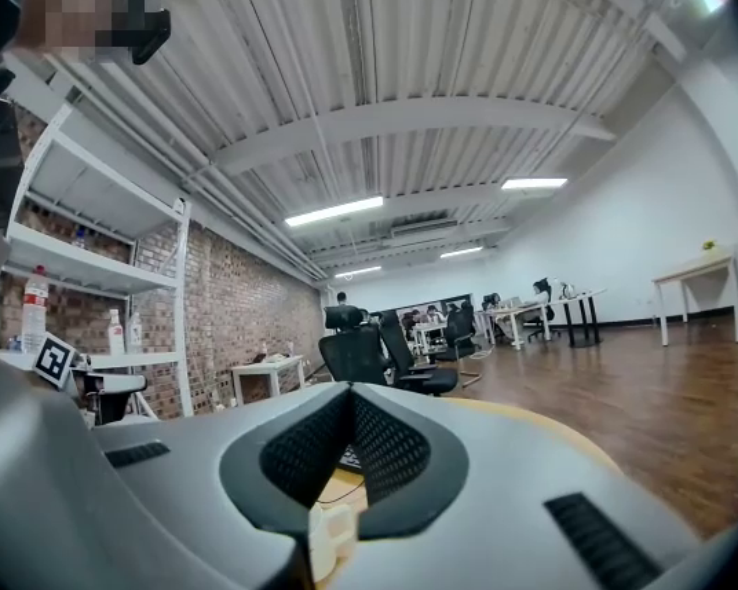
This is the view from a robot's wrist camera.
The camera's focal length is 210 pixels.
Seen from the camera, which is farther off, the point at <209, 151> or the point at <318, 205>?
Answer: point at <318, 205>
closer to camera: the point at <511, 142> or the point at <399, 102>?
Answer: point at <399, 102>
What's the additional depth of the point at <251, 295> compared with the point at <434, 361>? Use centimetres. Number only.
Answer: 55
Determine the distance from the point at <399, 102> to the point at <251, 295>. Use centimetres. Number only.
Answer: 280
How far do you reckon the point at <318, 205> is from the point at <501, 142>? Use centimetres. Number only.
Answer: 264
